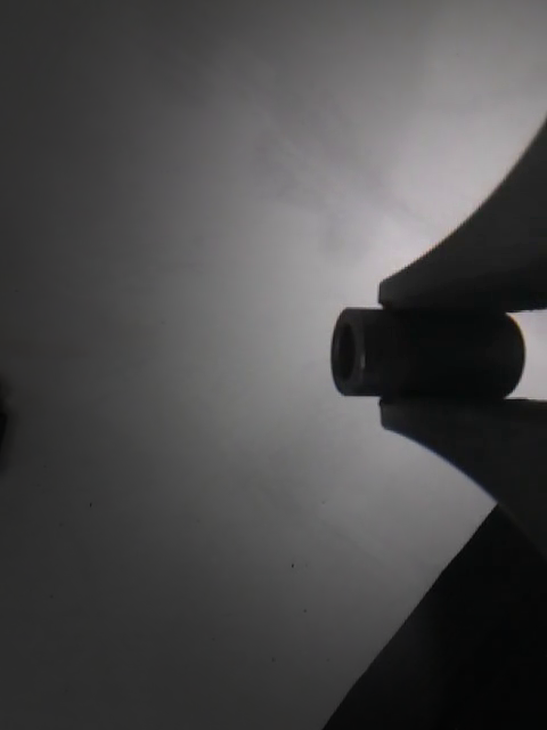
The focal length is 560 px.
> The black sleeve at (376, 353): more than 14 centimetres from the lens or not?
no
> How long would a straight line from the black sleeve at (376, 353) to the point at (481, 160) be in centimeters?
21.1 centimetres
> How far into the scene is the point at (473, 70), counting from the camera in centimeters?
26.9 centimetres
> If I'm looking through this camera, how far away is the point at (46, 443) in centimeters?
28.1 centimetres
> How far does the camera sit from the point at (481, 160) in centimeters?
27.1 centimetres
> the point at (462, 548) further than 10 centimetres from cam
yes
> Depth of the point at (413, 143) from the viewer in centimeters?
27.1 centimetres
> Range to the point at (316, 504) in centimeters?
28.1 centimetres
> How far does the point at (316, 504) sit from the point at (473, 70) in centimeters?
22.2 centimetres
